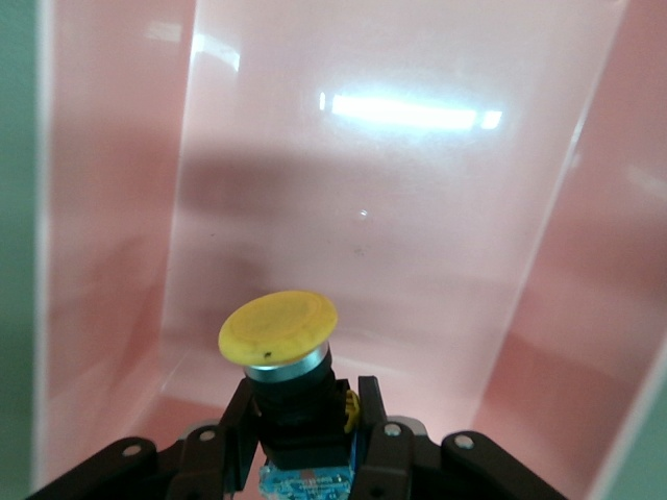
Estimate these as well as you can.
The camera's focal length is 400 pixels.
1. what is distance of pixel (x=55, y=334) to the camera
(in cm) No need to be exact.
17 centimetres.
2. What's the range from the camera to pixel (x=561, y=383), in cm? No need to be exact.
20 centimetres.
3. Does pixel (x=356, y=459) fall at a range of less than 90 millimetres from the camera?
No.
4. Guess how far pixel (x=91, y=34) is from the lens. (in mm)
146 millimetres.
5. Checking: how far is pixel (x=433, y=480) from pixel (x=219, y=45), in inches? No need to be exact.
9 inches.
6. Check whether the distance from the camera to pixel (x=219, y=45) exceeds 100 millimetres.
Yes.
